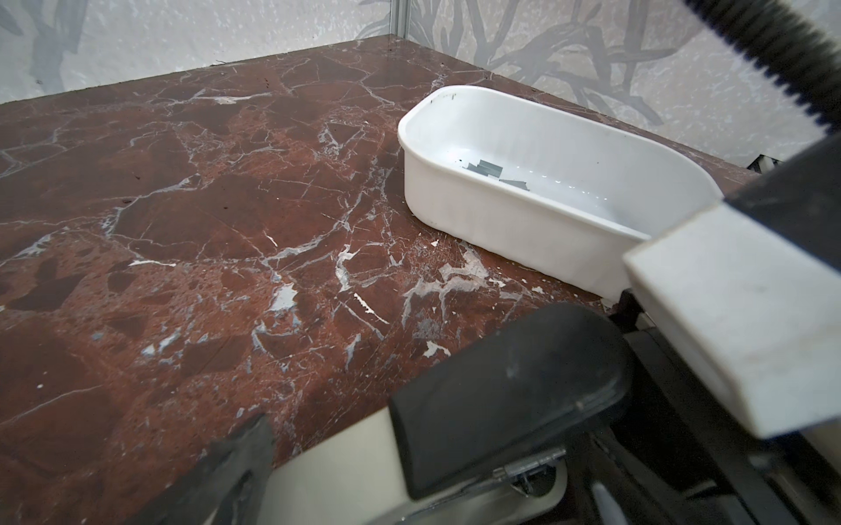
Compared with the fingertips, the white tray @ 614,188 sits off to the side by 20.2cm to the right.
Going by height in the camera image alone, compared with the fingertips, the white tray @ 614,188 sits higher.
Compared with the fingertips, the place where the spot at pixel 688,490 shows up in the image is lower.
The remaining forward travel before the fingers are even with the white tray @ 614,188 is 23.4cm.
